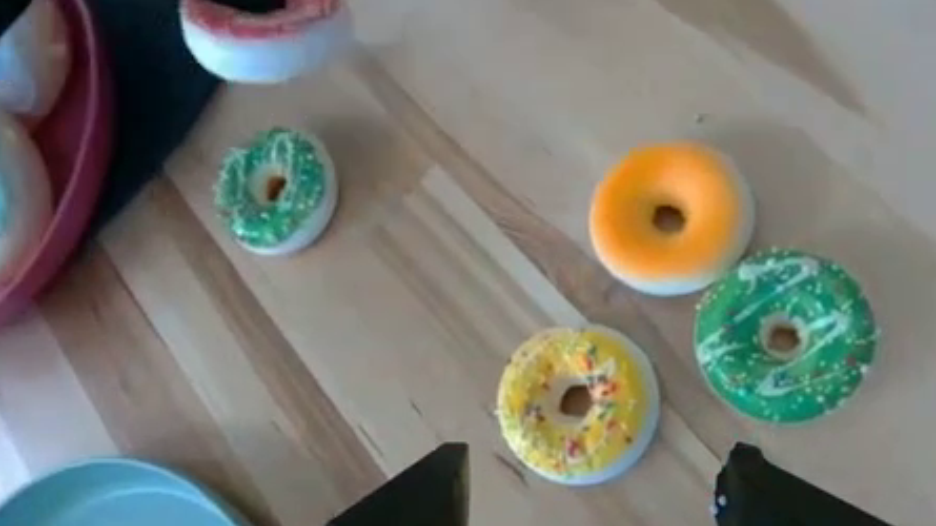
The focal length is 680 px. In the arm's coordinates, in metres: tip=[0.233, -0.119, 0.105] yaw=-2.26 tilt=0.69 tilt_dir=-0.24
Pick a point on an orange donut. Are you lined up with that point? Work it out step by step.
Orange donut: at (669, 217)
Spot straight below the gripper: (694, 511)
Error right in the image ≈ 0.001 m
Error up in the image ≈ 0.089 m
Image right, in the arm's axes = (cos(yaw), sin(yaw)) = (cos(-2.26), sin(-2.26)) = (-0.636, -0.772)
Image up, in the arm's axes = (-sin(yaw), cos(yaw)) = (0.772, -0.636)
Move = error right * image right + error up * image up = 0.001 * (-0.636, -0.772) + 0.089 * (0.772, -0.636) = (0.068, -0.057) m
Goal = tip + move = (0.233, -0.119) + (0.068, -0.057) = (0.301, -0.176) m
Length of the move = sqrt(0.068^2 + (-0.057)^2) = 0.089 m
Lined up (within 0.02 m)? 0.089 >= 0.02, so no
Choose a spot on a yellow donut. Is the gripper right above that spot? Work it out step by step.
Yellow donut: at (579, 407)
Spot straight below the gripper: (694, 511)
Error right in the image ≈ -0.032 m
Error up in the image ≈ 0.032 m
Image right, in the arm's axes = (cos(yaw), sin(yaw)) = (cos(-2.26), sin(-2.26)) = (-0.636, -0.772)
Image up, in the arm's axes = (-sin(yaw), cos(yaw)) = (0.772, -0.636)
Move = error right * image right + error up * image up = -0.032 * (-0.636, -0.772) + 0.032 * (0.772, -0.636) = (0.045, 0.004) m
Goal = tip + move = (0.233, -0.119) + (0.045, 0.004) = (0.278, -0.115) m
Length of the move = sqrt(0.045^2 + 0.004^2) = 0.045 m
Lined up (within 0.02 m)? 0.045 >= 0.02, so no
